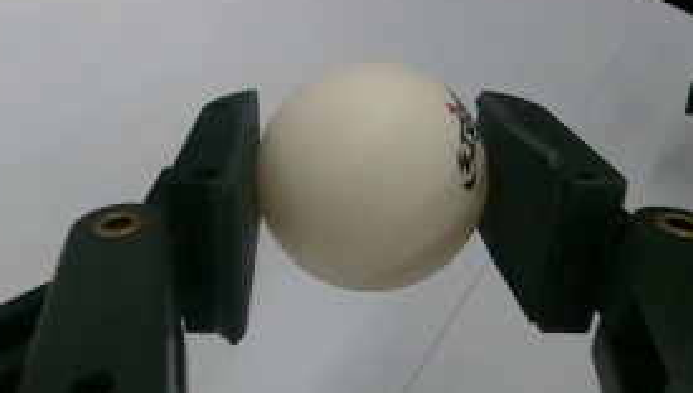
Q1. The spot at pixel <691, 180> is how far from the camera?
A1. 30.9 cm

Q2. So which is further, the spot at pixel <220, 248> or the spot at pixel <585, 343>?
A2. the spot at pixel <585, 343>

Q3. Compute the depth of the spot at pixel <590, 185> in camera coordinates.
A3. 7.9 cm

